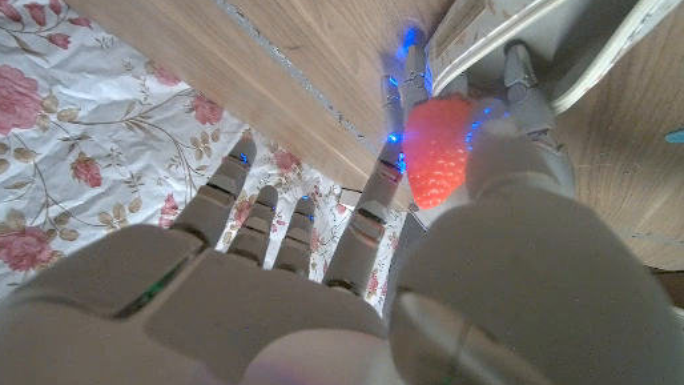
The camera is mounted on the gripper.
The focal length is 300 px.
**Question:** When you look at this photo, can you tell me which of the two, the surface at (55, 147) or the surface at (316, 252), is positioned farther away from the camera that took it?
**Answer:** surface at (316, 252)

**Question:** How far does the camera sit from the surface at (610, 92) in cm? Number only.
**Answer:** 24.4

**Question:** What's the depth of the surface at (316, 111) in this frame in cm? Number only.
**Answer:** 44.3

**Question:** Need to know the nearer one: the surface at (309, 61) or the surface at (540, 49).
**Answer:** surface at (540, 49)

**Question:** quick q: the surface at (381, 264) under 200 cm from the cam? True or false?
**Answer:** true

